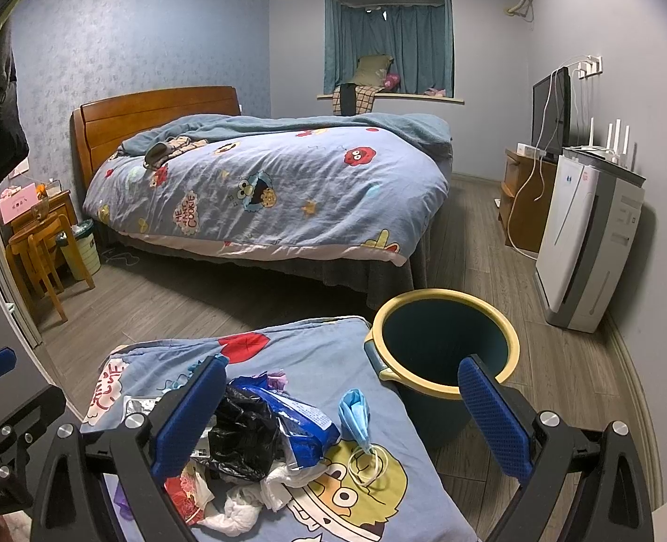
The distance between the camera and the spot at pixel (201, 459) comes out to 24 centimeters.
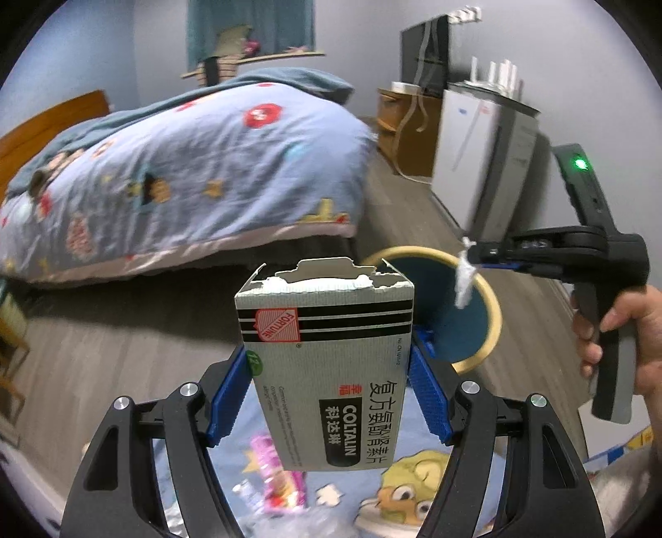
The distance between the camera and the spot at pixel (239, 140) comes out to 41 centimeters.
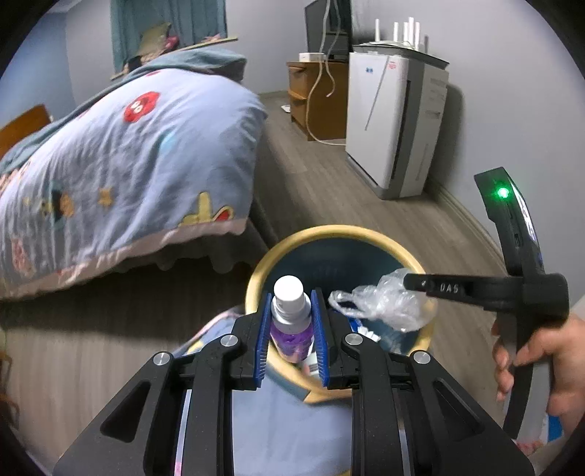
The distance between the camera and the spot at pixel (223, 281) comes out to 61 centimeters.
